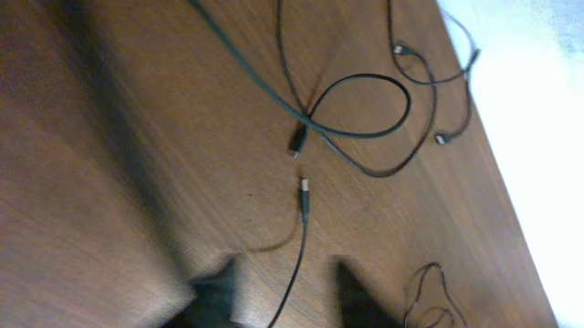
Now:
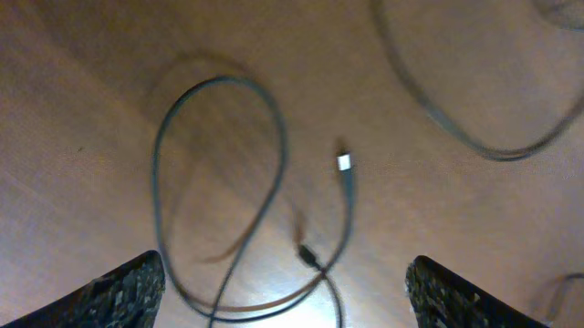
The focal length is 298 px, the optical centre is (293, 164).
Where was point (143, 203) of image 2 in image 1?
[53, 228]
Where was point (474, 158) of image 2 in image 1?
[358, 175]
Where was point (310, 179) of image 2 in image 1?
[228, 197]
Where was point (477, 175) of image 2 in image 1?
[361, 189]
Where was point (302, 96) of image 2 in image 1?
[220, 123]
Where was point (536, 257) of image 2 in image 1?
[406, 252]
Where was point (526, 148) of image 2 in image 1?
[393, 167]
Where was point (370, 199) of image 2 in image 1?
[280, 213]
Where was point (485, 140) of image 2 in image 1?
[365, 161]
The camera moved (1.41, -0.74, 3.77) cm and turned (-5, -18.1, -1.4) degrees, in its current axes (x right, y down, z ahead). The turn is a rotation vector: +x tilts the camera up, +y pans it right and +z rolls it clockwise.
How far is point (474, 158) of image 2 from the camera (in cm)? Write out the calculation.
Match in image 1: (358, 175)
Lens distortion: small
With the camera's turn undone = (358, 175) rotated by (5, 18.1, 1.4) degrees = (468, 152)
Parallax in x = 468 − 474 = -6 px, too small to triangulate
Depth by eye ≈ 29.4 cm
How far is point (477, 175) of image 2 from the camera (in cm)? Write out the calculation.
Match in image 1: (361, 189)
Lens distortion: small
With the camera's turn undone = (361, 189) rotated by (5, 18.1, 1.4) degrees = (471, 167)
Parallax in y = 167 − 175 = -8 px, too small to triangulate
Depth by eye ≈ 30.0 cm
